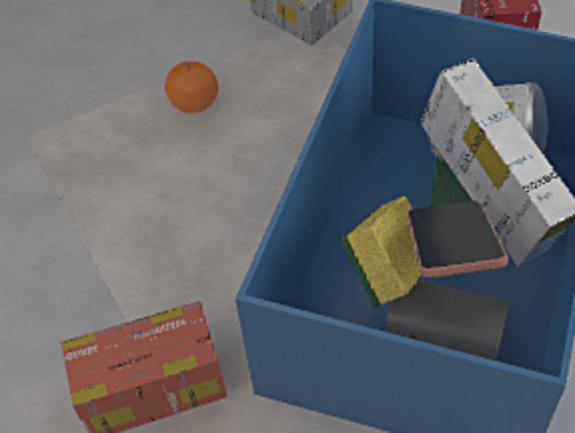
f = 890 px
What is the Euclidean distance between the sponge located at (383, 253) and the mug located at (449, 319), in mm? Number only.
100
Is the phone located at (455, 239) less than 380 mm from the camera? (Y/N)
N.
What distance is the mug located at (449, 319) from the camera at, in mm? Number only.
778
